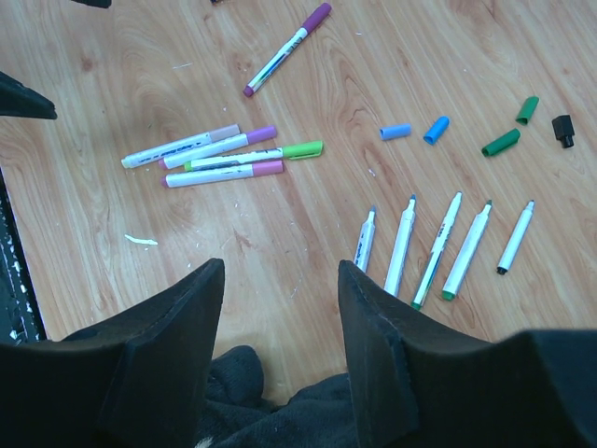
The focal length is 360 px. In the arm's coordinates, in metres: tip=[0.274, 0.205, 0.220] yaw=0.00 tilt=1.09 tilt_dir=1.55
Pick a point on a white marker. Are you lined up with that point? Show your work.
White marker: at (523, 223)
Going straight down, the gripper lands at: (279, 289)
Gap right in the image ~ 0.244 m
Gap up in the image ~ 0.064 m
Image right, in the arm's axes = (cos(yaw), sin(yaw)) = (cos(0.00), sin(0.00)) = (1.000, 0.000)
Image up, in the arm's axes = (-sin(yaw), cos(yaw)) = (0.000, 1.000)
Move = gap right * image right + gap up * image up = 0.244 * (1.000, 0.000) + 0.064 * (0.000, 1.000) = (0.244, 0.064) m
New position = tip + move = (0.274, 0.205) + (0.244, 0.064) = (0.518, 0.269) m
Distance to move = sqrt(0.244**2 + 0.064**2) = 0.252 m
Lined up (within 0.02 m)? 0.252 >= 0.02, so no
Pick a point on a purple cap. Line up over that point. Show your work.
Purple cap: at (262, 134)
Going straight down, the gripper lands at: (279, 289)
Gap right in the image ~ -0.018 m
Gap up in the image ~ 0.155 m
Image right, in the arm's axes = (cos(yaw), sin(yaw)) = (cos(0.00), sin(0.00)) = (1.000, 0.000)
Image up, in the arm's axes = (-sin(yaw), cos(yaw)) = (0.000, 1.000)
Move = gap right * image right + gap up * image up = -0.018 * (1.000, 0.000) + 0.155 * (0.000, 1.000) = (-0.018, 0.155) m
New position = tip + move = (0.274, 0.205) + (-0.018, 0.155) = (0.256, 0.360) m
Distance to move = sqrt((-0.018)**2 + 0.155**2) = 0.156 m
Lined up already (within 0.02 m)? 0.156 >= 0.02, so no
